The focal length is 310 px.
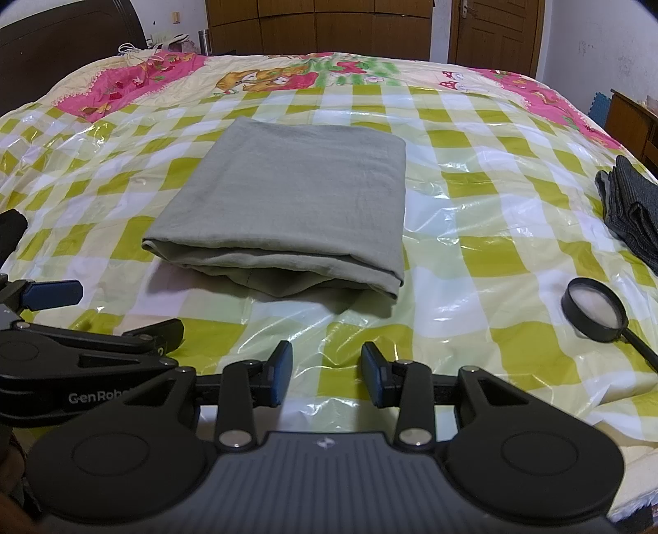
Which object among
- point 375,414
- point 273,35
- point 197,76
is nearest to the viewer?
point 375,414

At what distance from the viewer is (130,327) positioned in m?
0.196

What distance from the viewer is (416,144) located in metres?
0.362

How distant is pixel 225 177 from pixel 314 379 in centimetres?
19.6

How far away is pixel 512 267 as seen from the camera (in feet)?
0.738

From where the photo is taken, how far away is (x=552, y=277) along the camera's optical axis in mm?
208

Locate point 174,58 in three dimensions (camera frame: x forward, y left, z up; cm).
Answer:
(97.2, 66.1, 96.4)

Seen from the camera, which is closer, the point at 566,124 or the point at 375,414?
the point at 375,414

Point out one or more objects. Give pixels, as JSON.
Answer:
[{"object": "dark grey folded garment", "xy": [633, 214]}, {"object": "black round magnifying glass", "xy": [596, 309]}]

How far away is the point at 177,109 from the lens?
1.761 ft

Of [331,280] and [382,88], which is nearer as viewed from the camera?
[331,280]

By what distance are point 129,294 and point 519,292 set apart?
12.34 inches

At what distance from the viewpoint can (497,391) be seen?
0.072 meters

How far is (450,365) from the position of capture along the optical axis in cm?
16.5

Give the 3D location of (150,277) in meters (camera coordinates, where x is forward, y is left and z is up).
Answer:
(0.231, 0.148, 0.000)

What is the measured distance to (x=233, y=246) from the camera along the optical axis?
0.643ft

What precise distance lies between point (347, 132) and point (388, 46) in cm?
214.5

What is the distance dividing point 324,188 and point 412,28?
230.2 centimetres
